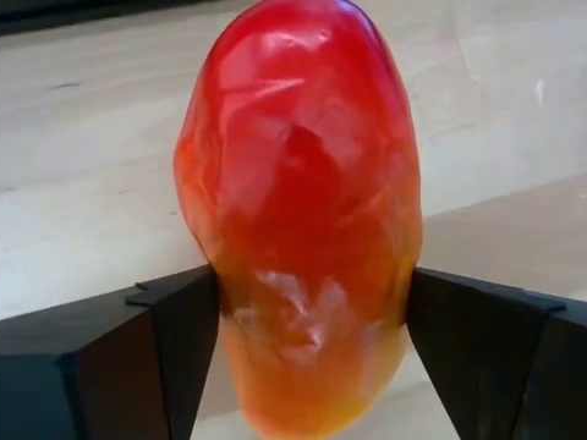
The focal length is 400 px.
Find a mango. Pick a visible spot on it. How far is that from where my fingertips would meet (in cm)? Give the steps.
Where the fingertips would meet: at (315, 292), depth ≈ 11.0 cm
Mango: at (300, 208), depth ≈ 9.6 cm
Forward = object depth − fingertip depth = 9.6 − 11.0 = -1.4 cm
Right of the fingertips ≈ -0.5 cm
Down from the fingertips ≈ -2.3 cm
Distance = √(forward² + right² + down²) = √((-1.4)² + (-0.5)² + (-2.3)²) = 2.7 cm
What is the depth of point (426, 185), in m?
0.138
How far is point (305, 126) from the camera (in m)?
0.094
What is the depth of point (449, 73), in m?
0.139
